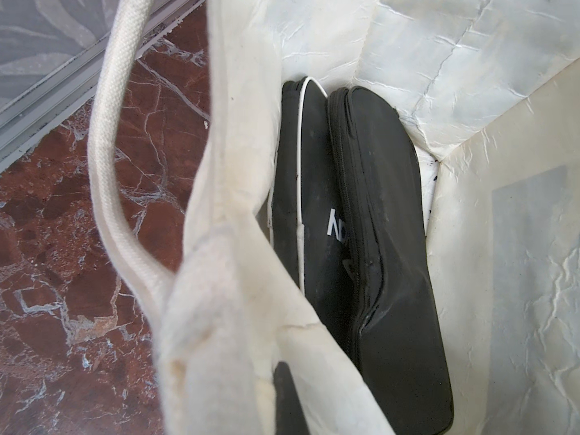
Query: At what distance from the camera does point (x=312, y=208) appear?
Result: Point (x=312, y=208) sits about 7.0 in away.
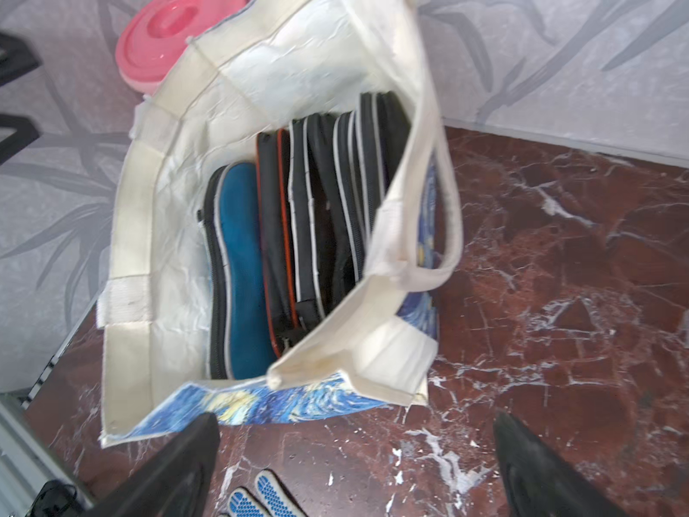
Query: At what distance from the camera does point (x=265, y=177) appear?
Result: Point (x=265, y=177) sits about 12.6 in away.
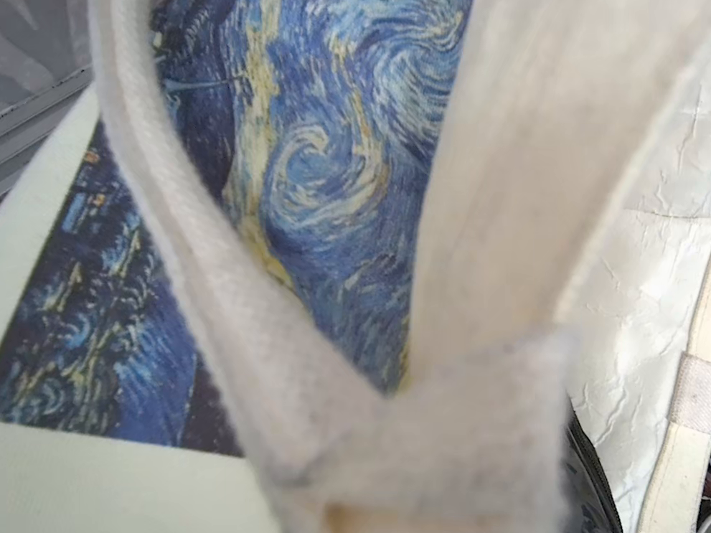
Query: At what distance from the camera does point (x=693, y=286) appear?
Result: Point (x=693, y=286) sits about 9.8 in away.
